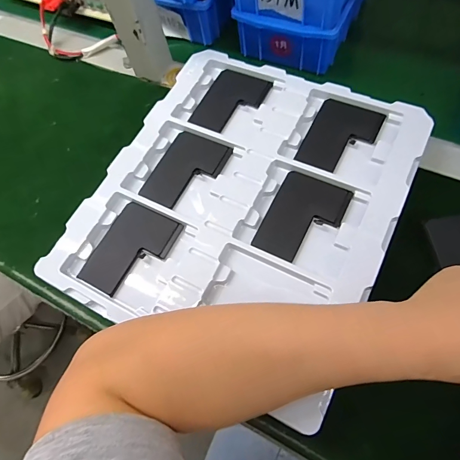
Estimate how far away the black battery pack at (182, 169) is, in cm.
34.9
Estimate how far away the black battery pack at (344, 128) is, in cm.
34.3
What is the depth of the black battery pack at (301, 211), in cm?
31.3
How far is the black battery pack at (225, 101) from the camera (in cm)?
38.4
